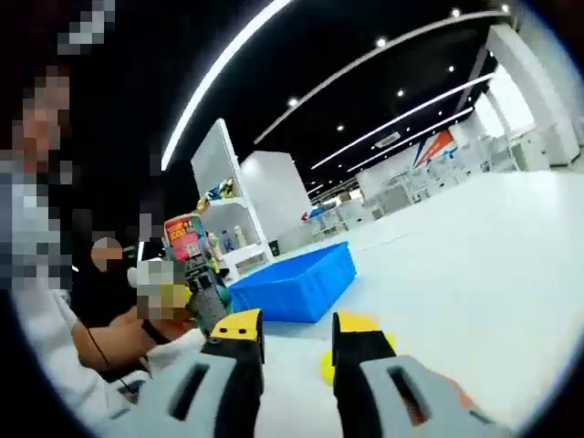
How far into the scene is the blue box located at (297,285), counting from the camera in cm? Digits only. 23.9
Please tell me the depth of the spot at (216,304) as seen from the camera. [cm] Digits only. 21.1
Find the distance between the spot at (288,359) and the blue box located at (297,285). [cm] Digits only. 9.8
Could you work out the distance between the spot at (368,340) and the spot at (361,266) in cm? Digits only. 35.3
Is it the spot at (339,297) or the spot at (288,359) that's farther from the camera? spot at (339,297)
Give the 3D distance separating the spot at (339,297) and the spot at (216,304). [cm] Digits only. 19.4
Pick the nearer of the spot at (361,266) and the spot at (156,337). spot at (156,337)
